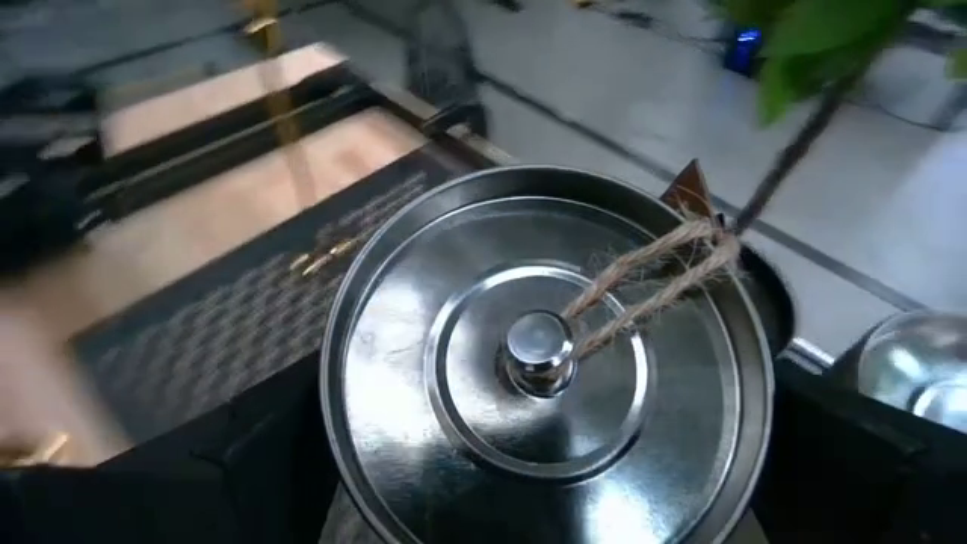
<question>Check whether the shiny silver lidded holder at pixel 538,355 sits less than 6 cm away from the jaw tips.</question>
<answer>yes</answer>
